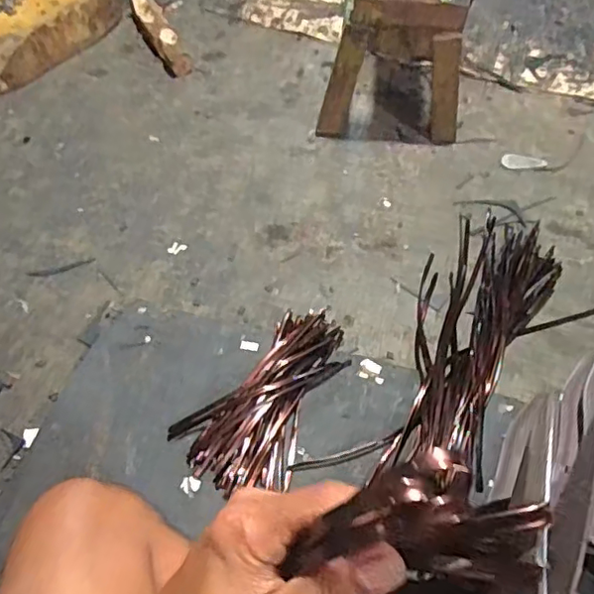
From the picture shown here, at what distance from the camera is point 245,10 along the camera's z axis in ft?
4.265

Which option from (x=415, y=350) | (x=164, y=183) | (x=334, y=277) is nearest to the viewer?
(x=415, y=350)

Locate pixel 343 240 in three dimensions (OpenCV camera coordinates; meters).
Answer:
(0.073, -0.088, 0.923)

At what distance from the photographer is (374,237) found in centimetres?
93.0

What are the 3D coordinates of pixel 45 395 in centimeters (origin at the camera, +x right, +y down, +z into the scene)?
(-33.6, 13.2, 76.2)

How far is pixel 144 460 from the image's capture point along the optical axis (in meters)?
0.707

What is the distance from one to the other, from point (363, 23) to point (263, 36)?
0.436 meters

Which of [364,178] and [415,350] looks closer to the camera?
[415,350]

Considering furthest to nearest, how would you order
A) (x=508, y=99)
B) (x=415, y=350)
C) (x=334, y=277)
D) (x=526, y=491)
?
(x=508, y=99) > (x=334, y=277) > (x=415, y=350) > (x=526, y=491)

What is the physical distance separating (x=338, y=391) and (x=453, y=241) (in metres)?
0.326

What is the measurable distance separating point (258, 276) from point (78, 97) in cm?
56.6

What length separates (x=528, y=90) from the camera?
1127 mm

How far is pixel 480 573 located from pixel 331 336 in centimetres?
59.9

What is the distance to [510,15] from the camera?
49.09 inches

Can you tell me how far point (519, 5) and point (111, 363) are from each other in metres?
1.115

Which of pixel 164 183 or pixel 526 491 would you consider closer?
pixel 526 491

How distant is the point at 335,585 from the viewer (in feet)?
0.704

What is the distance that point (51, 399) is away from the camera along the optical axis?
0.759 metres

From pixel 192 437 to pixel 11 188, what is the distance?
0.569m

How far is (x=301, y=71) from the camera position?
118.0 cm

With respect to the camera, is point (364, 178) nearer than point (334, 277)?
No

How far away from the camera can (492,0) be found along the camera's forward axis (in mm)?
1282

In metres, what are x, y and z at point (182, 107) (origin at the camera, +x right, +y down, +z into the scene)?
(-0.216, -0.355, 1.111)
